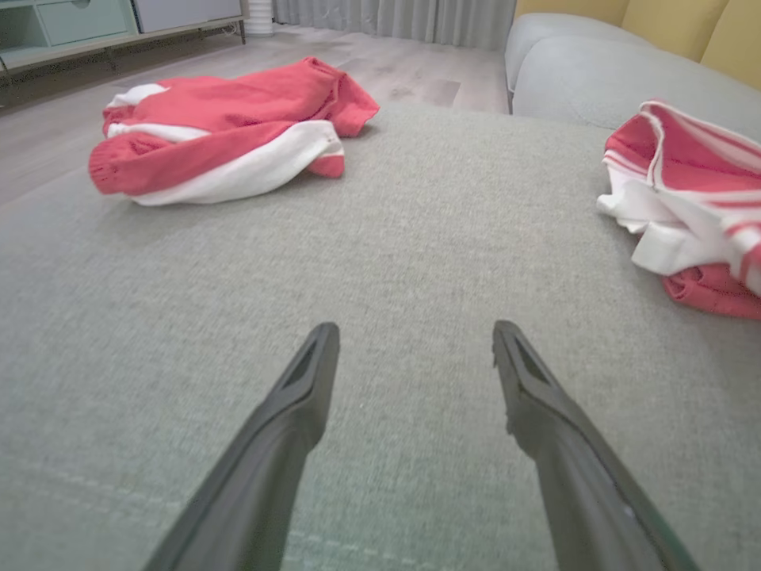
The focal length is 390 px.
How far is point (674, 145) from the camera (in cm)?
22.7
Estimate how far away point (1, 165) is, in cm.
100.7
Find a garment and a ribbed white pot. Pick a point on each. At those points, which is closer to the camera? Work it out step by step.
Garment: pixel (215, 137), depth ≈ 22.0 cm
Ribbed white pot: pixel (254, 30), depth ≈ 269.7 cm
Comparison: 22.0 < 269.7
Closer: garment
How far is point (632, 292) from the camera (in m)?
0.200
